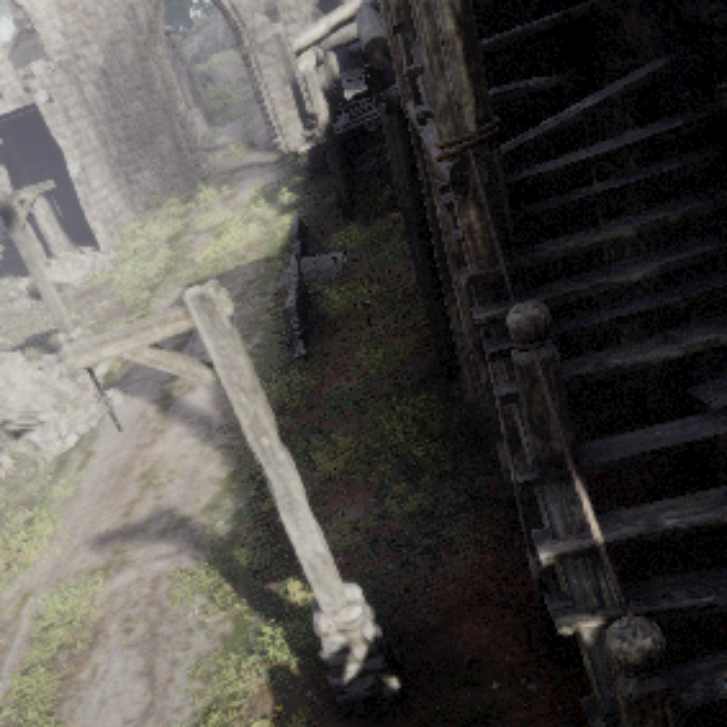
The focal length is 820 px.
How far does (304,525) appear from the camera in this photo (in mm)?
7953

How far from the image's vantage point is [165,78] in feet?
116

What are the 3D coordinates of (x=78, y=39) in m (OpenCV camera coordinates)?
(-11.34, -12.48, 34.55)

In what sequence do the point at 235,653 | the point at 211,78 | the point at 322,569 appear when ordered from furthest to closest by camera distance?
the point at 211,78 → the point at 235,653 → the point at 322,569

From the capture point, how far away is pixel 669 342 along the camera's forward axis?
609cm

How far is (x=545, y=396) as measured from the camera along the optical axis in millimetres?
5257

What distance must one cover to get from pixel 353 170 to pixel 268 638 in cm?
2295

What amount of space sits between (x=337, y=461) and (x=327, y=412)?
1.79 meters

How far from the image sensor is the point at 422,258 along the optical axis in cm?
1433

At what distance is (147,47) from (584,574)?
34109mm

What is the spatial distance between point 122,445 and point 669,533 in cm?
1336

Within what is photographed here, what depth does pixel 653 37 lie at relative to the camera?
25.2 ft

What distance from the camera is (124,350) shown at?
7.27 m

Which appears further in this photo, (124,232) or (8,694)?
(124,232)

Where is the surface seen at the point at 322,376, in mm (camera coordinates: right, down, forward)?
(-857, 371, 16976)

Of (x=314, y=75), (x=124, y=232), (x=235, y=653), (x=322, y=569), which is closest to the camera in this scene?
(x=322, y=569)

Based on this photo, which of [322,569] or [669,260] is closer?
[669,260]

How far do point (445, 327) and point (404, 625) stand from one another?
6365 millimetres

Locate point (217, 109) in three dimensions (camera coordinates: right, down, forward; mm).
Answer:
(-8837, -14758, 51814)

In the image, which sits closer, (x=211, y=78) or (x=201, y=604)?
(x=201, y=604)

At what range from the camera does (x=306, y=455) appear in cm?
1406

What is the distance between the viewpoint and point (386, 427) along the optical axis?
42.9ft

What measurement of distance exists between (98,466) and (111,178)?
21.4 meters
